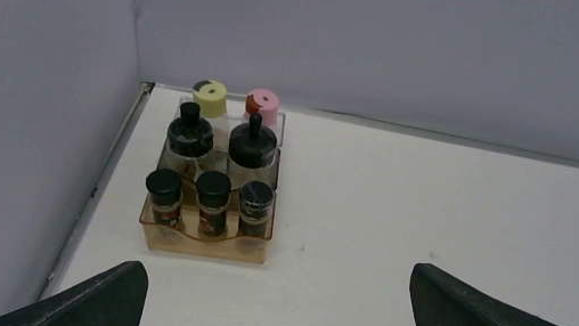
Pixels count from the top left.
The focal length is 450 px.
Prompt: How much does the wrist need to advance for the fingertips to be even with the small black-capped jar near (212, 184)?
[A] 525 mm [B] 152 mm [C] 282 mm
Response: C

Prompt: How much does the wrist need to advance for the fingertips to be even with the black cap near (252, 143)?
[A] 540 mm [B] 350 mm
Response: B

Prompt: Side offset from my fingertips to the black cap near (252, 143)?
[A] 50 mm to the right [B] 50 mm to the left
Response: B

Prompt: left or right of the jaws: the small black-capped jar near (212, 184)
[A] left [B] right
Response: A

